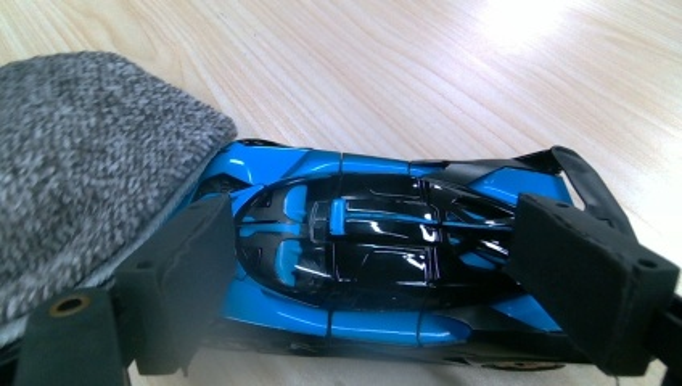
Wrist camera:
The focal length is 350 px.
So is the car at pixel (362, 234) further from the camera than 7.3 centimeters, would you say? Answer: Yes
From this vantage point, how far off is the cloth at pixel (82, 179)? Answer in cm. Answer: It's roughly 9.8 centimeters from the lens.
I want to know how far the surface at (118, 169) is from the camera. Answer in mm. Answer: About 102 millimeters from the camera.
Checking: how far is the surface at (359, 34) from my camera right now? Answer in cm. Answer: It's 20.4 centimeters away.
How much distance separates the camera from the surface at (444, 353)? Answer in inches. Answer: Its depth is about 3.7 inches.
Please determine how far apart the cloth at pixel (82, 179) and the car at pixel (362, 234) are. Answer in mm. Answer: Best guess: 81 millimeters.
